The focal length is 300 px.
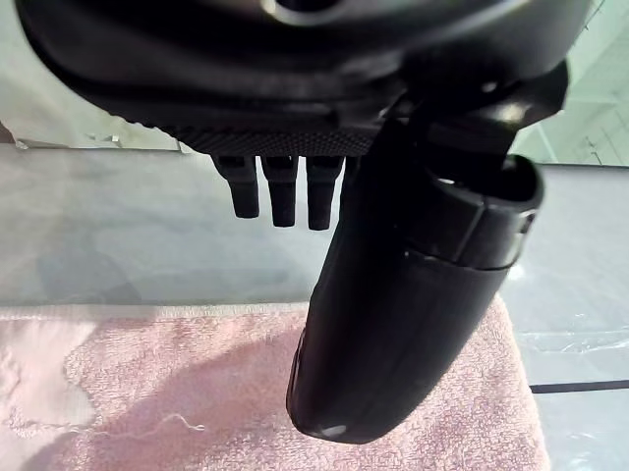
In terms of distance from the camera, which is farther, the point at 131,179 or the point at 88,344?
the point at 131,179

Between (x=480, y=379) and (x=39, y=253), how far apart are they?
315 mm

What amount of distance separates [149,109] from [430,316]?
6.4 cm

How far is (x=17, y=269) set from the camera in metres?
0.220

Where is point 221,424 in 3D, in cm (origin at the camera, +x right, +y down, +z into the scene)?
(-5.2, 8.5, 14.5)

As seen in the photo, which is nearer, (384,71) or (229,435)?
(384,71)

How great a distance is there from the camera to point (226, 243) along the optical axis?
9.48 inches

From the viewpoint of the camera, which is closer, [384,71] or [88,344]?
[384,71]

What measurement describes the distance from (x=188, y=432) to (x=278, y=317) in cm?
6.8

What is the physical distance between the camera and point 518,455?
0.446ft

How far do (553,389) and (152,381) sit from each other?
0.830 feet

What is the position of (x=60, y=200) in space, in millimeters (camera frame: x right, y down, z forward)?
(-230, -42, 253)

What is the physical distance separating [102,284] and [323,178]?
0.195m

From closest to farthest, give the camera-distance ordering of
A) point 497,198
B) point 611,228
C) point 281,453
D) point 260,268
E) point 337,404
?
1. point 497,198
2. point 337,404
3. point 281,453
4. point 260,268
5. point 611,228

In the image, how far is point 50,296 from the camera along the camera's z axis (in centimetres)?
21.0

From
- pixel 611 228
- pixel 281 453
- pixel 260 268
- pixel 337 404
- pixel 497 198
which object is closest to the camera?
pixel 497 198

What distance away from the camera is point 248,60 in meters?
0.046

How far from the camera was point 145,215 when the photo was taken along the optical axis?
25.0cm

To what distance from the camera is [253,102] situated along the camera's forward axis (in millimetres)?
52

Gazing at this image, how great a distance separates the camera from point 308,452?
0.139m

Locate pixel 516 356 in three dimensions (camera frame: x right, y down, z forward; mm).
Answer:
(98, 56, 156)

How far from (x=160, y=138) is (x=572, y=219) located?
1.276 feet

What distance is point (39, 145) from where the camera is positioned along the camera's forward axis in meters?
0.277
